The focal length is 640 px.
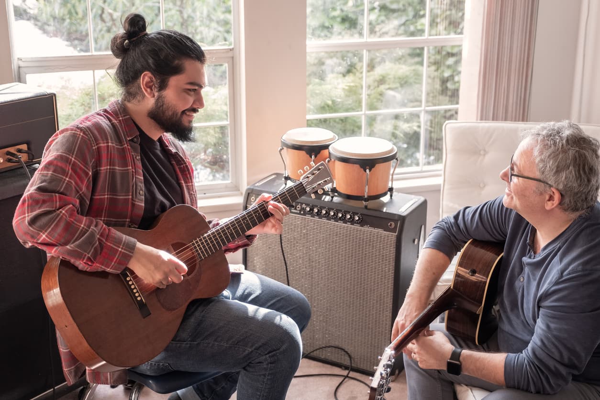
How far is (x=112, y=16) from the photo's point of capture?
2830 mm

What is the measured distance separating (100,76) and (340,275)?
55.1 inches

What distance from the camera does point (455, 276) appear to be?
1.98 meters

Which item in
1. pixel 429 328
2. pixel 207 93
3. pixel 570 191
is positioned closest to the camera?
pixel 570 191

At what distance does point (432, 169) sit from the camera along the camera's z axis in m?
3.62

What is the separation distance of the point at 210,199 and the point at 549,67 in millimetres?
1836

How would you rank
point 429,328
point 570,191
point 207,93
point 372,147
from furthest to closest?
point 207,93, point 372,147, point 429,328, point 570,191

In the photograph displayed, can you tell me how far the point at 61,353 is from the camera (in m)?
1.84

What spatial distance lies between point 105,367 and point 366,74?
217 centimetres

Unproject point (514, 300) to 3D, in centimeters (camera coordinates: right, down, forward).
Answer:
(64, 30, 190)

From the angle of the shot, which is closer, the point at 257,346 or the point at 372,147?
the point at 257,346

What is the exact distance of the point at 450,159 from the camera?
279cm

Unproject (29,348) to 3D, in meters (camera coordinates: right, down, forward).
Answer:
(-0.97, 0.53, 2.30)

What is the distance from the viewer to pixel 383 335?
264cm

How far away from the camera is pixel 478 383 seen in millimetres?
1890

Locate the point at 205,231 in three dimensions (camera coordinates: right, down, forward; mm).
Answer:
(-290, 96, 1957)

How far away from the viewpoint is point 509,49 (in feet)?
10.3

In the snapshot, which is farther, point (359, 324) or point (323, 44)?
point (323, 44)

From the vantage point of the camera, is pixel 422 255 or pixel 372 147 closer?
pixel 422 255

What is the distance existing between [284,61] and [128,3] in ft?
2.44

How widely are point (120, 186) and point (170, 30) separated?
0.51 metres

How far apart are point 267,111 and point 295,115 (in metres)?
0.15

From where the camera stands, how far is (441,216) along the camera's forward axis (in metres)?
2.79
